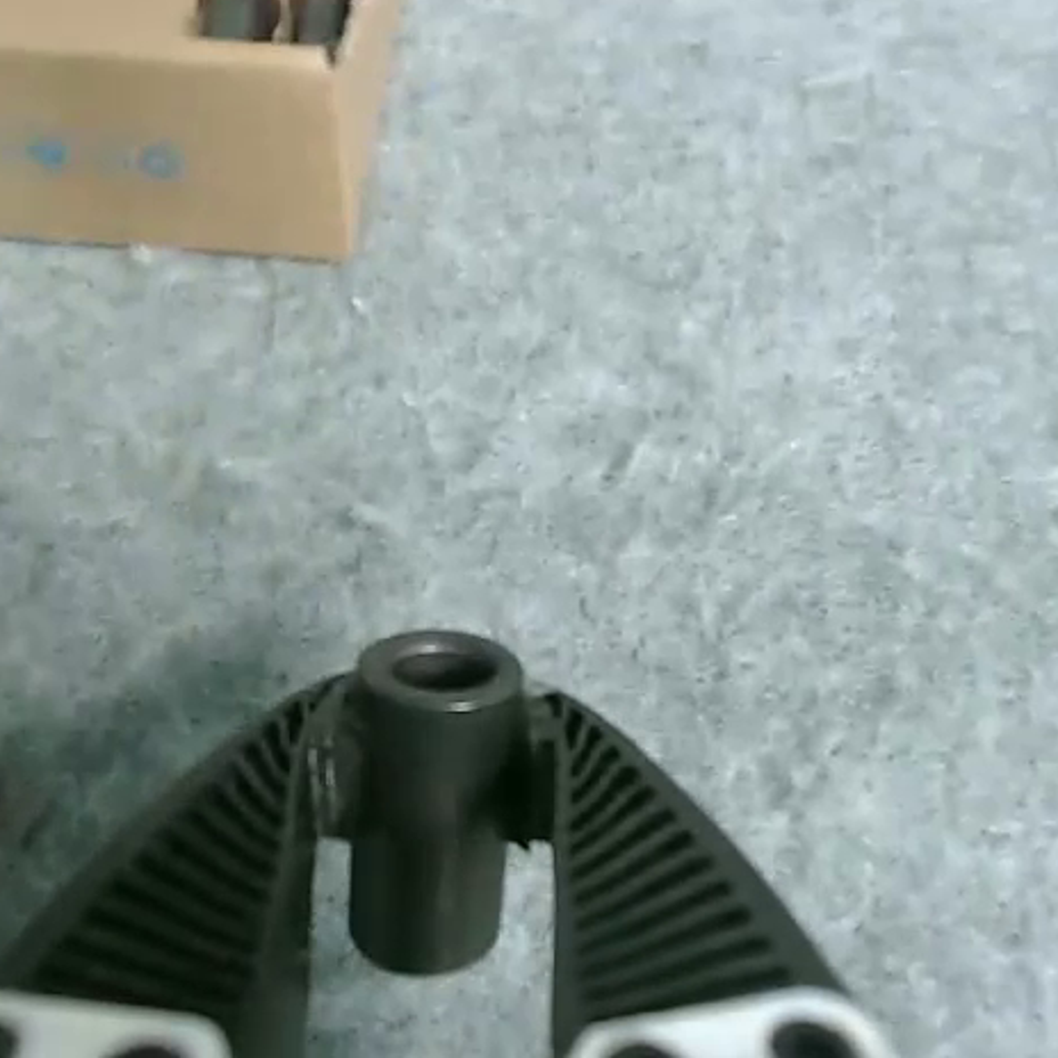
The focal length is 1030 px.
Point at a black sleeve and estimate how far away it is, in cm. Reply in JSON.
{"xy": [429, 842], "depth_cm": 11.6}
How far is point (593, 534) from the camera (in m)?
0.198
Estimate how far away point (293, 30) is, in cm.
25.3
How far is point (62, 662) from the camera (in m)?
0.181
